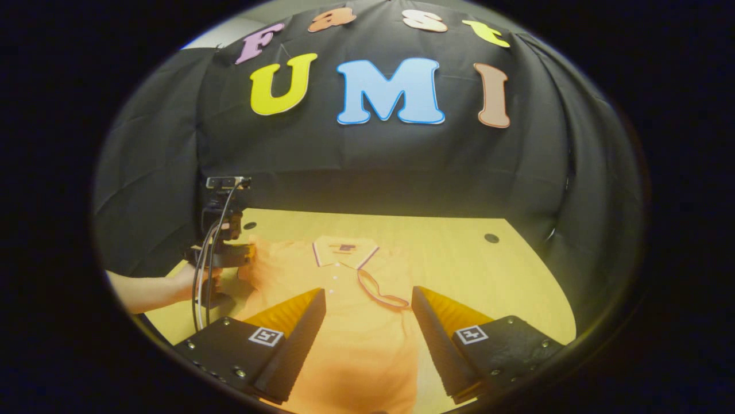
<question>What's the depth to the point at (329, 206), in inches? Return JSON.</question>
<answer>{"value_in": 26.1}</answer>
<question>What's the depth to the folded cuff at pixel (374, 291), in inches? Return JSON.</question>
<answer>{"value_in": 12.4}</answer>
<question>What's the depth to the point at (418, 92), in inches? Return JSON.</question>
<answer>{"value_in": 17.8}</answer>
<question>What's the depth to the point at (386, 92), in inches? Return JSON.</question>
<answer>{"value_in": 18.4}</answer>
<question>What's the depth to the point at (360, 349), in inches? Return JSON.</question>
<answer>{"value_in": 8.4}</answer>
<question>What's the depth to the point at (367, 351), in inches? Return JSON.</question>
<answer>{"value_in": 8.3}</answer>
